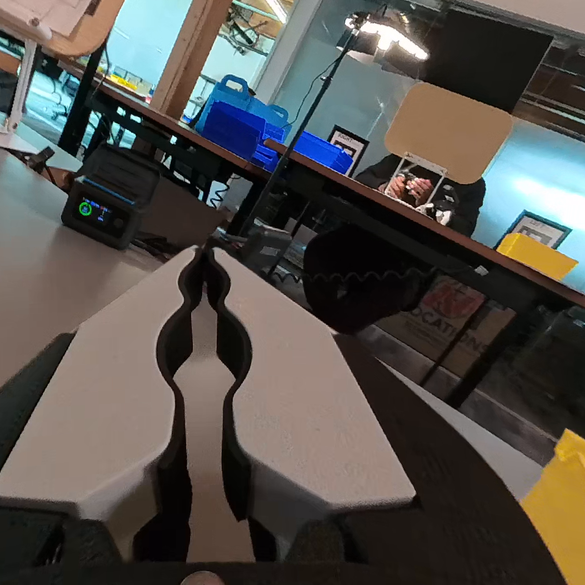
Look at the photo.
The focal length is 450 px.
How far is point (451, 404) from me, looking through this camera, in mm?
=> Roughly 1979 millimetres.
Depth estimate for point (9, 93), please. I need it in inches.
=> I'd say 115 inches.
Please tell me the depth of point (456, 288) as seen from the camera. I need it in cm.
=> The camera is 380 centimetres from point (456, 288).
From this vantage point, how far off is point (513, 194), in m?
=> About 3.64 metres from the camera.
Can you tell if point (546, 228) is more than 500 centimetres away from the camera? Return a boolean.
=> false
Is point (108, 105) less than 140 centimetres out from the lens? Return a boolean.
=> false
